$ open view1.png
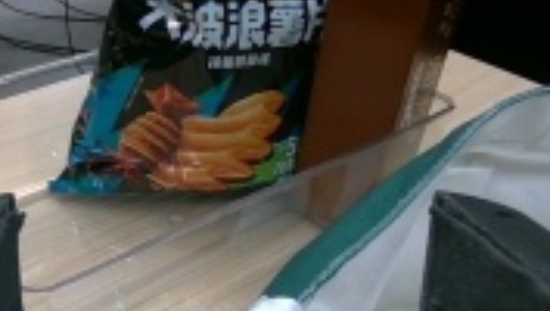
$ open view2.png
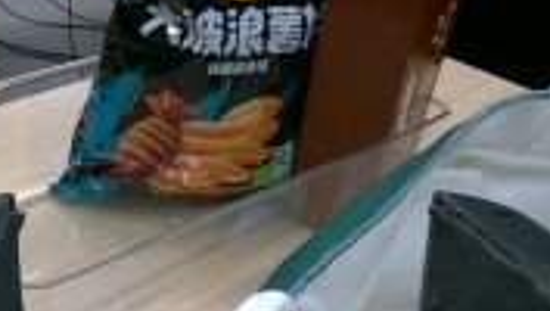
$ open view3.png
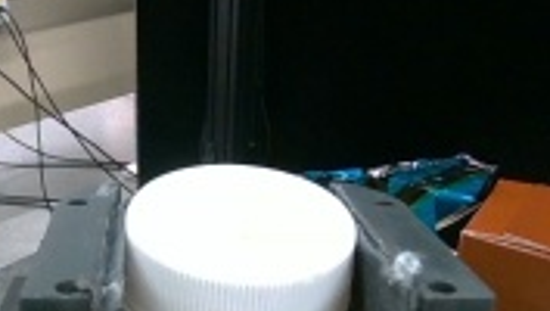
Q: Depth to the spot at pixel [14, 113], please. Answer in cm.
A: 155 cm.
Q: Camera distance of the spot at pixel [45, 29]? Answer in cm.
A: 155 cm.
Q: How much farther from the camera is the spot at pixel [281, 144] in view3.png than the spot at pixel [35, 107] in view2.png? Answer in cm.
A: 101 cm.
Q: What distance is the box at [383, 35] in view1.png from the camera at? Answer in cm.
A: 33 cm.
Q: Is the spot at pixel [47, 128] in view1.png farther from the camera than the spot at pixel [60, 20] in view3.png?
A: No.
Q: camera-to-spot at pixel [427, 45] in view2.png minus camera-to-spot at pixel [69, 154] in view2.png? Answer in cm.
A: -5 cm.
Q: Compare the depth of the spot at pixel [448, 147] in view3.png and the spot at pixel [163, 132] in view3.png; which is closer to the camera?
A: The spot at pixel [448, 147] in view3.png.
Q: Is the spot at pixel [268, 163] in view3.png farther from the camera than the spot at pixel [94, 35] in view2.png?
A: No.
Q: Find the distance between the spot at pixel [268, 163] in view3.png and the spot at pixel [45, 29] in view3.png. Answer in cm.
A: 61 cm.
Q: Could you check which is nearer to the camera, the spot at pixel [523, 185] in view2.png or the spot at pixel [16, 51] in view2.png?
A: The spot at pixel [523, 185] in view2.png.
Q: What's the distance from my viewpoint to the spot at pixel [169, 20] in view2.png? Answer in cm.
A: 32 cm.
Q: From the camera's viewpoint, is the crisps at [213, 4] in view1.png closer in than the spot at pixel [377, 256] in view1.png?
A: No.
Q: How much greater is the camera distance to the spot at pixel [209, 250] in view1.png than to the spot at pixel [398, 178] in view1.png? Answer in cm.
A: 17 cm.
